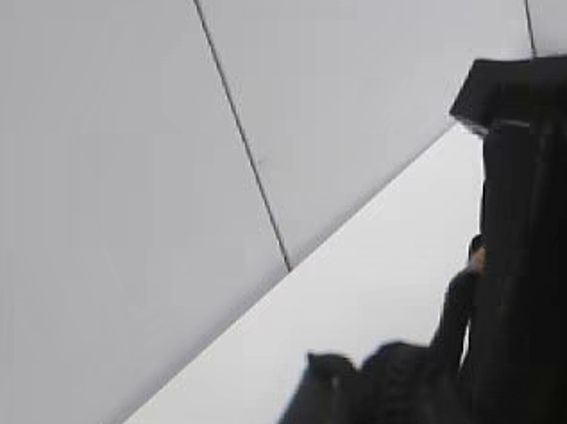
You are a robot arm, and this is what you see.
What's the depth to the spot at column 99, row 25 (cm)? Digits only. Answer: 59.2
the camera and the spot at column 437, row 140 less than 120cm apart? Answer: yes
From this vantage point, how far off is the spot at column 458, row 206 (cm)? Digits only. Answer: 74.2
